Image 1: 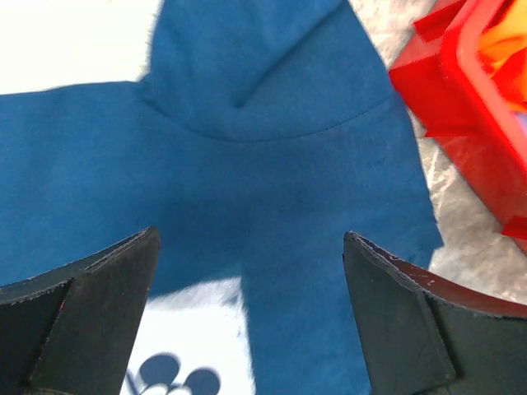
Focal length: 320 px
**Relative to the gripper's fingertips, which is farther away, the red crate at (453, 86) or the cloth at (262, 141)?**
The red crate

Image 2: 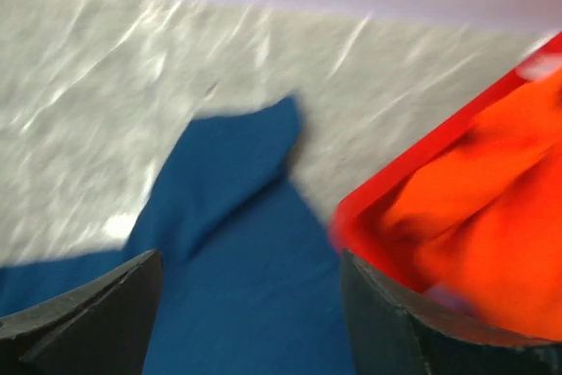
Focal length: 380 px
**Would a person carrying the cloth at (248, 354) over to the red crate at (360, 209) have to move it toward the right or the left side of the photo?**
Right

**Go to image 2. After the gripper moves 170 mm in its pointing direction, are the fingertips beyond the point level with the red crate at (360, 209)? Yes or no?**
Yes

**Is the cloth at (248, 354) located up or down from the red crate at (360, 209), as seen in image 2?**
Down

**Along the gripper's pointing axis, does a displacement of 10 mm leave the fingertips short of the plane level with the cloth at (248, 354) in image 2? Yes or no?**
Yes

